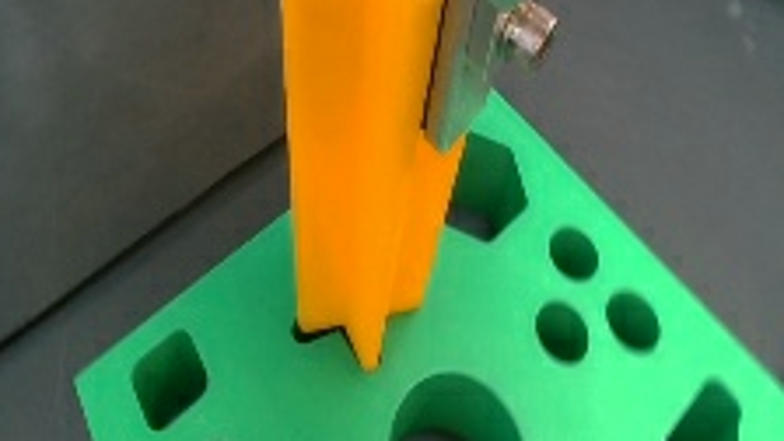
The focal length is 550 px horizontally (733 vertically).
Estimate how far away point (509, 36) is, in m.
0.11
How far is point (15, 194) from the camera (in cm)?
27.7
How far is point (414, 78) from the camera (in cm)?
12.3
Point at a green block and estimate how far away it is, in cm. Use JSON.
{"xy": [624, 439], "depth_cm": 20.8}
